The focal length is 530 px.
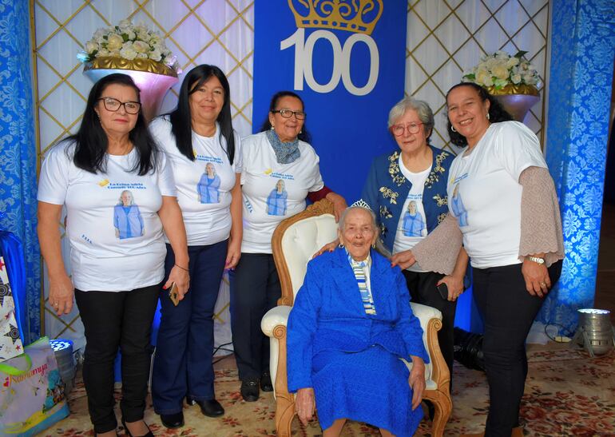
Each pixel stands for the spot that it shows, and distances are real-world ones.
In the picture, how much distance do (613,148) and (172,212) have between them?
1084cm

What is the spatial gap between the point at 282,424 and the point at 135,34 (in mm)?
1853

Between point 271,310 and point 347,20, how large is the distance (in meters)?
2.00

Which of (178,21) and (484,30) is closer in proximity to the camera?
(178,21)

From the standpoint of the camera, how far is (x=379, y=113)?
3.38 metres

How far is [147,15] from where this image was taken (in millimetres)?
2914

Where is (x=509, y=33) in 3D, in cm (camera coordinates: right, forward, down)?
(136, 358, -125)

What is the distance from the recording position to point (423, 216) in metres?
2.14

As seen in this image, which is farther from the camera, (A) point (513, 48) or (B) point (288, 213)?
(A) point (513, 48)

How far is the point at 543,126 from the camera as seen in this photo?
3646 mm

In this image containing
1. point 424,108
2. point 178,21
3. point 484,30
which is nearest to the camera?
point 424,108

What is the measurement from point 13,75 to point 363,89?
1927 millimetres

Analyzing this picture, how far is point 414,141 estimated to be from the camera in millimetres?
2139

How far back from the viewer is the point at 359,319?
191 centimetres

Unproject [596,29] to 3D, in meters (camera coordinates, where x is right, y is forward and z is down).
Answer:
(1.73, 3.18, -1.13)

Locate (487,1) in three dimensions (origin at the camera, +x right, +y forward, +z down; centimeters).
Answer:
(119, 353, -143)

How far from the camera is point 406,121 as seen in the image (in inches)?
83.9

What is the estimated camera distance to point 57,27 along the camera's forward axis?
277 centimetres

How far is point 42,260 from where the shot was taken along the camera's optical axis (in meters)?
2.81

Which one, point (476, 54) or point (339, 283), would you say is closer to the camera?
point (339, 283)

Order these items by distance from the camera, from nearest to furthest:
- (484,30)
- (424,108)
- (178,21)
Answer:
(424,108), (178,21), (484,30)

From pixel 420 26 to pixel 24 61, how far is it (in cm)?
232

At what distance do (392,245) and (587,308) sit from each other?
1.84 meters
